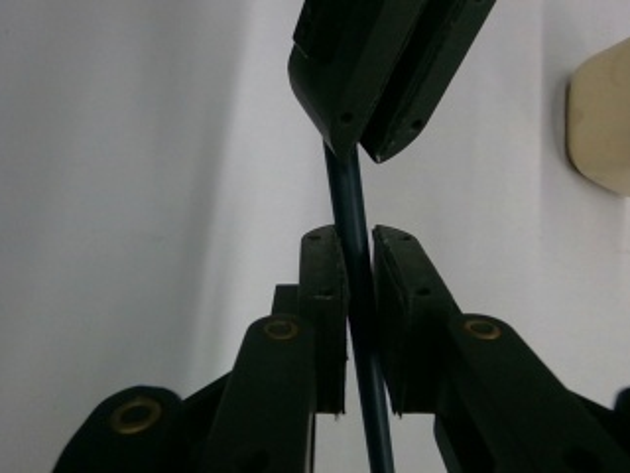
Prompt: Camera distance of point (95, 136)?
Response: It's roughly 0.143 metres from the lens.

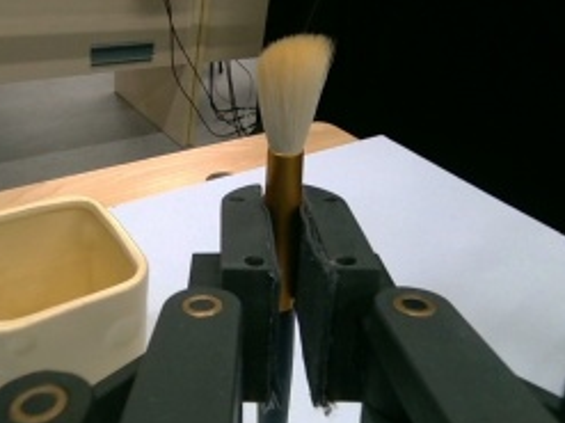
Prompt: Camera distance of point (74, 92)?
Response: It's roughly 2.001 metres from the lens.

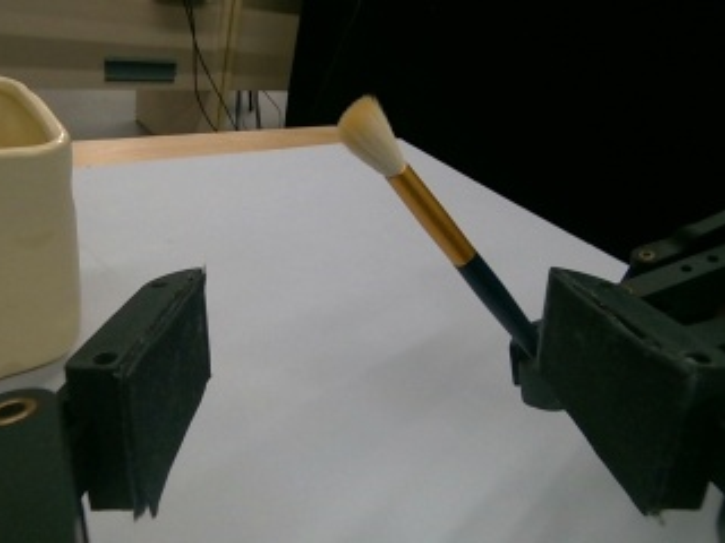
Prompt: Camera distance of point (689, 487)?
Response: It's roughly 0.073 metres from the lens.

